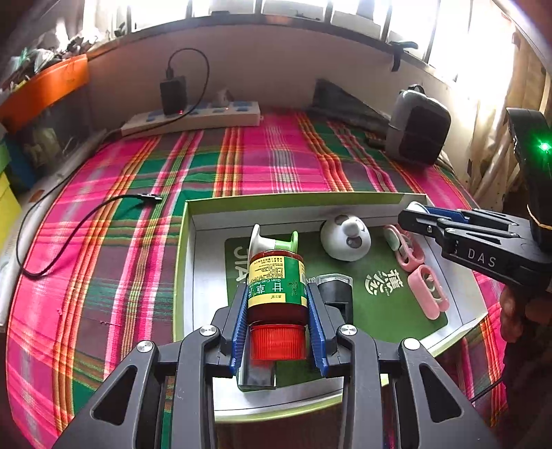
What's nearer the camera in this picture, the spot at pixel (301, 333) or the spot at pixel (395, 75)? The spot at pixel (301, 333)
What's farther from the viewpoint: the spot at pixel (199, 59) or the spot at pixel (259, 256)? The spot at pixel (199, 59)
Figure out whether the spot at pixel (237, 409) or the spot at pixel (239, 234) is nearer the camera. The spot at pixel (237, 409)
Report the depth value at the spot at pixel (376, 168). 0.285 meters
